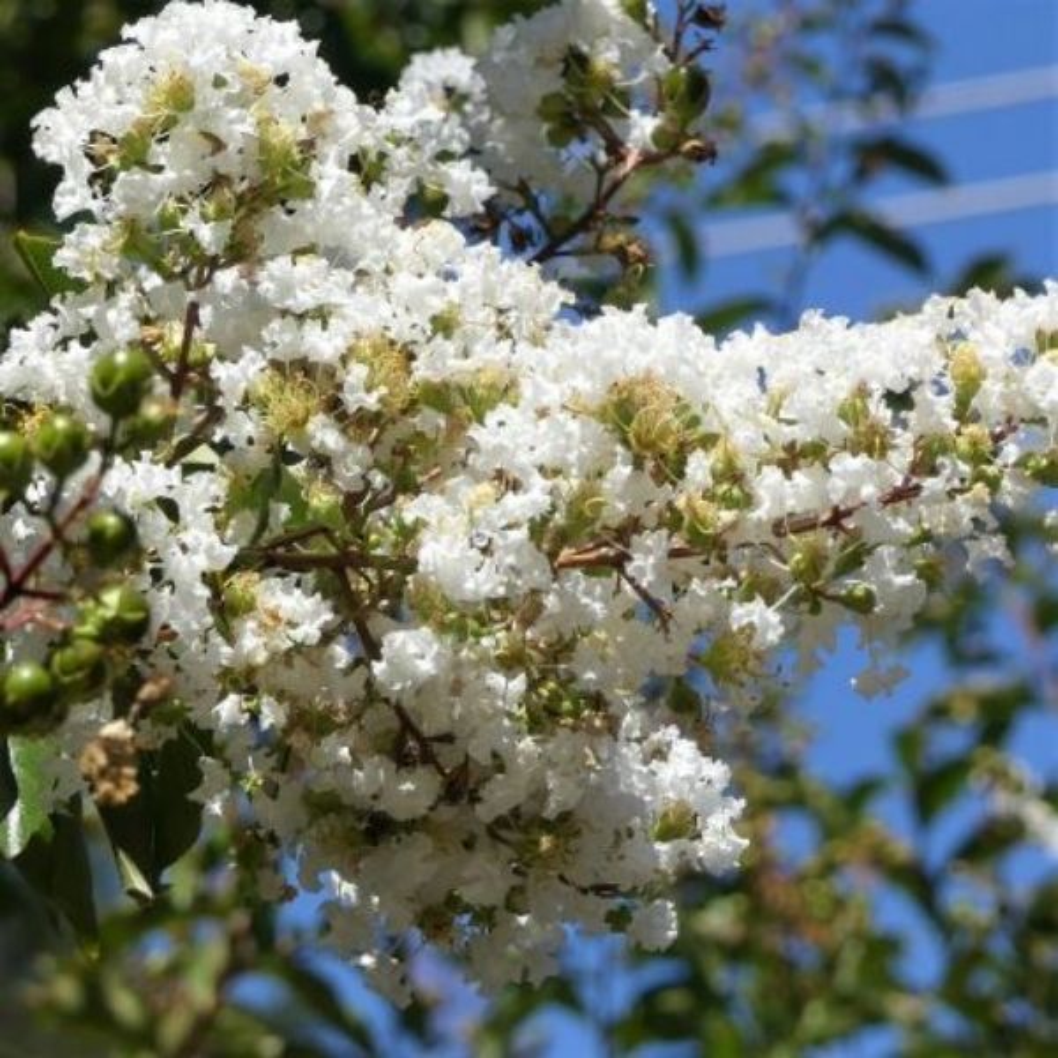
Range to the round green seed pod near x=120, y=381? The round green seed pod near x=120, y=381 is at a depth of 44.8 centimeters.
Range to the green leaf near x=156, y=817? The green leaf near x=156, y=817 is at a depth of 51.2 centimeters.
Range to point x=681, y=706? Point x=681, y=706 is at a depth of 51.8 centimeters.
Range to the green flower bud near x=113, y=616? The green flower bud near x=113, y=616 is at a depth of 44.1 centimeters.
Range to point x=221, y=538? Point x=221, y=538 is at a depth of 48.5 centimeters.
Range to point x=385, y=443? Point x=385, y=443 is at a depth of 49.6 centimeters.
